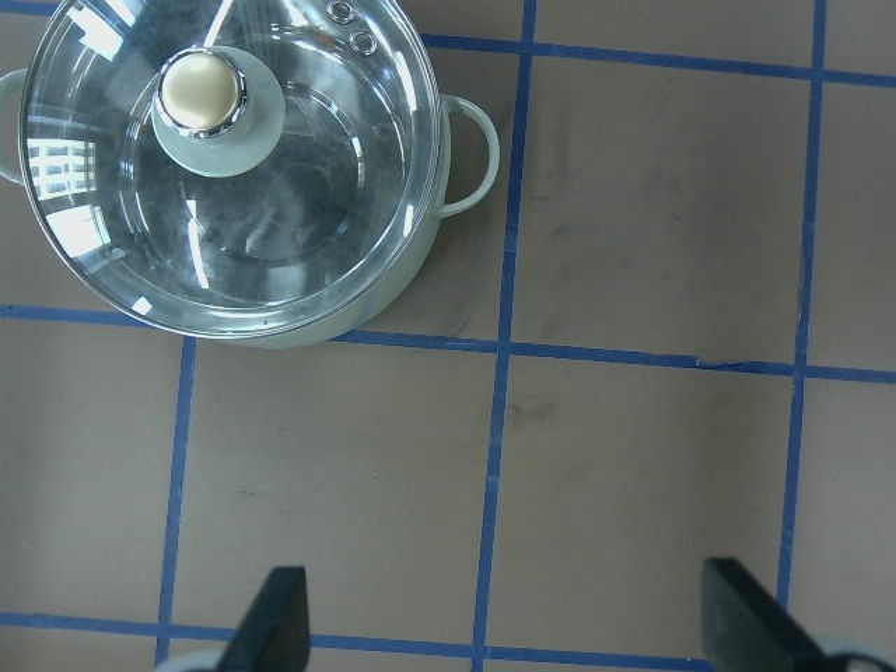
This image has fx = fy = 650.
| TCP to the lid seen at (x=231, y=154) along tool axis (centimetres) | 19 |
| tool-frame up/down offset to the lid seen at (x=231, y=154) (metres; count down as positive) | -0.14 |
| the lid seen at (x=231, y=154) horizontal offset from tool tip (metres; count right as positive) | -0.13 |
